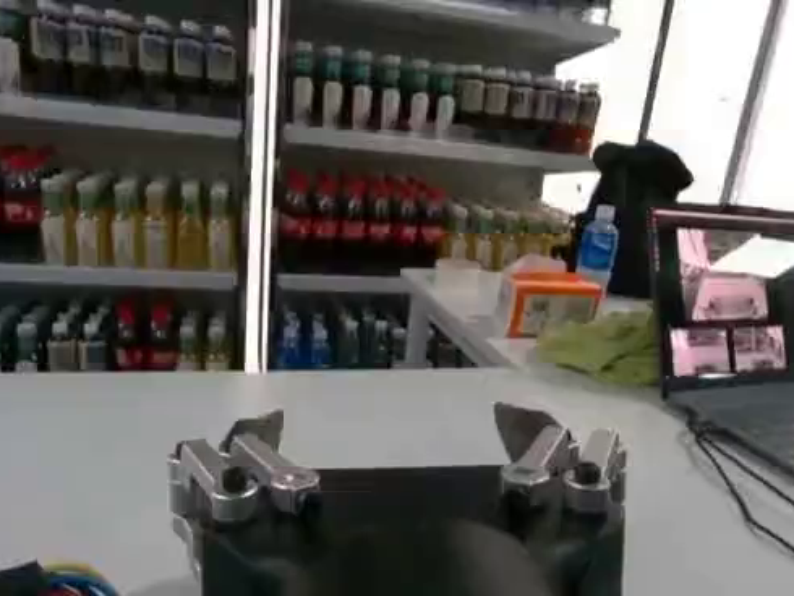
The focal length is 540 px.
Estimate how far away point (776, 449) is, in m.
0.540
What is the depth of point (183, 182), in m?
1.319
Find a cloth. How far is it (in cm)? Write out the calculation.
Position in the image: (606, 349)
Opposite edges: (598, 318), (598, 378)
Size in pixels = 378 - 318 = 60 px
True size ≈ 8.2 cm
Depth = focal length · true size / size in pixels = 540 · 8.2 / 60 = 73.8 cm
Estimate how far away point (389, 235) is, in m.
1.397
